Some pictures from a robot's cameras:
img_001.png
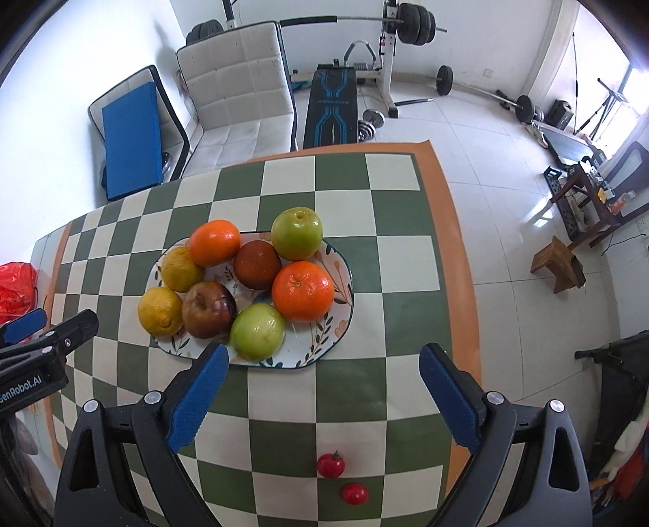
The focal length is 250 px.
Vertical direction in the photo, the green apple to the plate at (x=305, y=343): down.
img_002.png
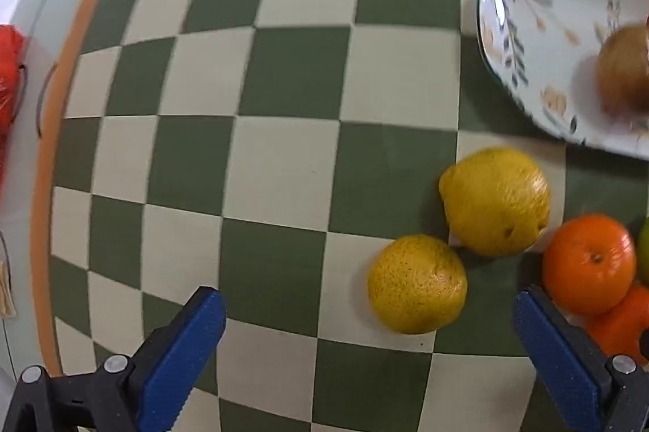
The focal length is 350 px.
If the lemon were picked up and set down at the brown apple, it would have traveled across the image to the right.
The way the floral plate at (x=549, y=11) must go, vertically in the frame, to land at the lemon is down.
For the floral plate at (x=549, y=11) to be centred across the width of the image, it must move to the left.
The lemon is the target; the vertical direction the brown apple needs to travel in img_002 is down.
